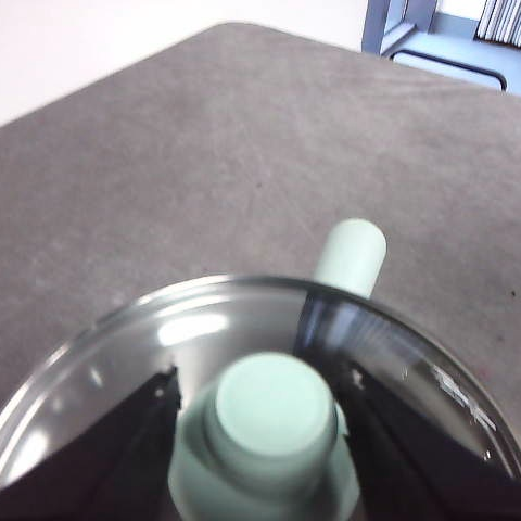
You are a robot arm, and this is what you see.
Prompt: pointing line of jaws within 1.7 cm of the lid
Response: No.

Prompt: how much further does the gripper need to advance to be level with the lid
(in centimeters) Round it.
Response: 5 cm ahead.

